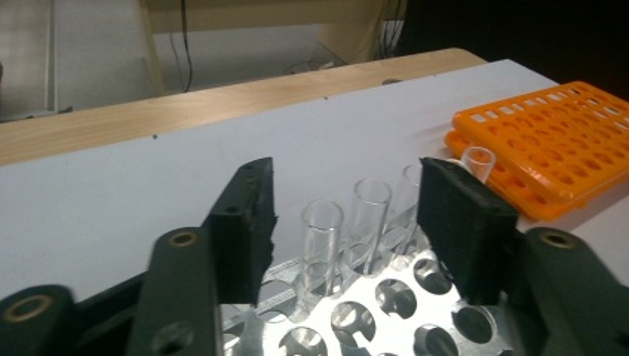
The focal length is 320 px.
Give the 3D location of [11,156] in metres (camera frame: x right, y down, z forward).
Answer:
(-0.277, -0.020, 0.292)

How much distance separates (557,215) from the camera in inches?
10.75

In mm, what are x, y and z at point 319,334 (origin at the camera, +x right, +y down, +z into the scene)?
(2, 61, 124)

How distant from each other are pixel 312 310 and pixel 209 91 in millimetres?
357

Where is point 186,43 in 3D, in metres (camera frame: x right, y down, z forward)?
(-0.555, -0.583, 1.389)

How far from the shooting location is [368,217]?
0.421 ft

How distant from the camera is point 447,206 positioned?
9.0 cm

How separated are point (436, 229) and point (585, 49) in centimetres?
121.4

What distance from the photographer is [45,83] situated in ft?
5.10

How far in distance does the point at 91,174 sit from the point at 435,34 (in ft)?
4.68

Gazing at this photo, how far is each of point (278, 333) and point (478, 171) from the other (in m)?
0.12

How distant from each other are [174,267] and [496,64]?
63.0 centimetres

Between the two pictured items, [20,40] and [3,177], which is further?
[20,40]

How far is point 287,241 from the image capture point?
0.24 metres

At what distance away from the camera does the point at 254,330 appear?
0.403 ft

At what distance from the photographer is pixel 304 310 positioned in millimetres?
131

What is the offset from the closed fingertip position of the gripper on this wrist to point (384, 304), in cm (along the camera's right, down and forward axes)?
(2.0, 5.2, 2.5)

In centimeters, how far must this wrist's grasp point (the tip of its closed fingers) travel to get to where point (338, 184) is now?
18.3

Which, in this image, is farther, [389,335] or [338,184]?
[338,184]

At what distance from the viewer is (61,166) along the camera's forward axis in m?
0.27

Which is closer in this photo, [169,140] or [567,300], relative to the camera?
[567,300]

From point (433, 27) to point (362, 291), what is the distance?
57.70 inches

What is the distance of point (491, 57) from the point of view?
1213 millimetres

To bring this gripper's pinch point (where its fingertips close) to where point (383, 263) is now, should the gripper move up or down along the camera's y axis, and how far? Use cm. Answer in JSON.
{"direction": "down", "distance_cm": 3.8}

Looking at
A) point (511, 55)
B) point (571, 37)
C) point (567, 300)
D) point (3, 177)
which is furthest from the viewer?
point (511, 55)

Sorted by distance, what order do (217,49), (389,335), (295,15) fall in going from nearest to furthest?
(389,335) < (295,15) < (217,49)

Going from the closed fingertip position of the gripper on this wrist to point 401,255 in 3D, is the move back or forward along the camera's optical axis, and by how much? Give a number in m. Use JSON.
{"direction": "forward", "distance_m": 0.044}
